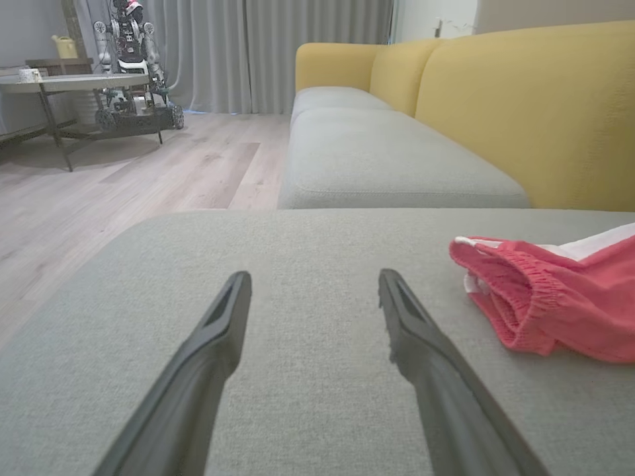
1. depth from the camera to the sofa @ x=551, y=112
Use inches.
27.6
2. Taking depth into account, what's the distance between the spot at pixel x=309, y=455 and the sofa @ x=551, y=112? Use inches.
32.9
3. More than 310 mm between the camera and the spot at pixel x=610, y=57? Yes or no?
Yes
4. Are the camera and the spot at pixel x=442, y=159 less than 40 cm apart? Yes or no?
No
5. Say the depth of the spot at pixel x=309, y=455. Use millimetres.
197
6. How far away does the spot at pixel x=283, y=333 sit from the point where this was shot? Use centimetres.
27.2
